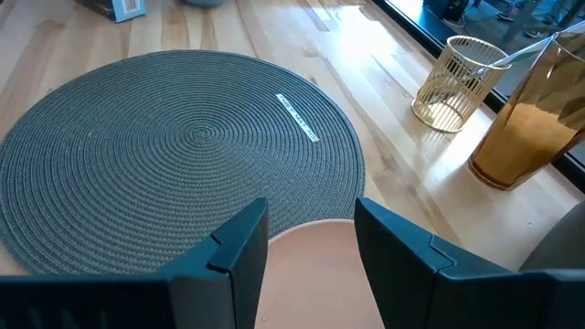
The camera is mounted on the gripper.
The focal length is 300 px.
<question>What's the along-axis gap between the gripper tips and the amber tumbler at (535, 132)?</question>
<answer>18.7 cm</answer>
<question>Which way is the amber tumbler at (535, 132) from the fingertips, left or right, and how far?</question>
<answer>right 22.9 cm</answer>
